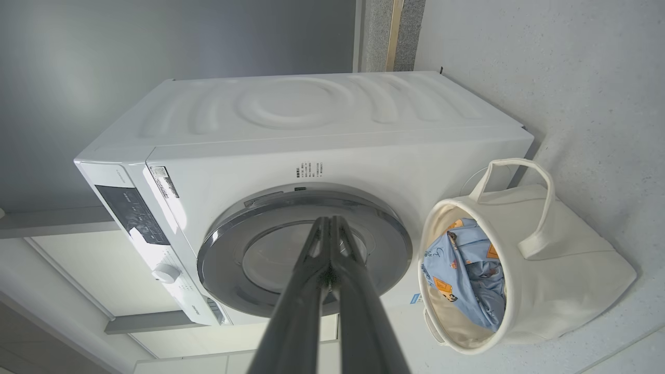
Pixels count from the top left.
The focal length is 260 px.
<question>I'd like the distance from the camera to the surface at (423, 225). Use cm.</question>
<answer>58.7 cm</answer>
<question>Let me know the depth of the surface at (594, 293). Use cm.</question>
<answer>33.7 cm</answer>
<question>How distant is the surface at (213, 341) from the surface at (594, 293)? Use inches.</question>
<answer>94.8 in</answer>
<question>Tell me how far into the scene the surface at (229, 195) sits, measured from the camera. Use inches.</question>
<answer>18.2 in</answer>
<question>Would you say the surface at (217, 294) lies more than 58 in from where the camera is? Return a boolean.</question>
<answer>false</answer>
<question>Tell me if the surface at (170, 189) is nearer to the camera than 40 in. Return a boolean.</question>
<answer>true</answer>
